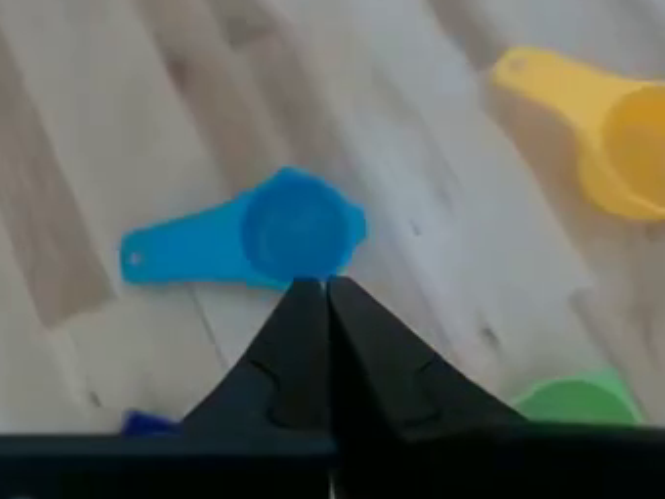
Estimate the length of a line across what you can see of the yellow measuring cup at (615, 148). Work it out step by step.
Real size ≈ 7.3 cm
Edge pixels: (602, 206), (632, 80)
Size in the image = √((632 − 602)² + (206 − 80)²) = 130 px
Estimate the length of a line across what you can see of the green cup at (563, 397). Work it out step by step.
Real size ≈ 5.3 cm
Edge pixels: (521, 397), (630, 397)
Size in the image = 630 − 521 = 109 px
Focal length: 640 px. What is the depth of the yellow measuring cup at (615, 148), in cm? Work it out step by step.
Distance = focal length × real size / size in the image = 640 × 7.3 / 130 = 35.9 cm
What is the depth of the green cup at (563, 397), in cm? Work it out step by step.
Distance = focal length × real size / size in the image = 640 × 5.3 / 109 = 31.1 cm
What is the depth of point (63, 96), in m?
0.41
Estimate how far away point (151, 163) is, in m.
0.40
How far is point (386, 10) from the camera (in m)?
0.42
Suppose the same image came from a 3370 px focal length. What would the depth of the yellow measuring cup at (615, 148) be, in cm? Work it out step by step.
Distance = focal length × real size / size in the image = 3370 × 7.3 / 130 = 189.2 cm
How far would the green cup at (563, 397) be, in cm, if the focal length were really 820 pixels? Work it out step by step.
Distance = focal length × real size / size in the image = 820 × 5.3 / 109 = 39.9 cm
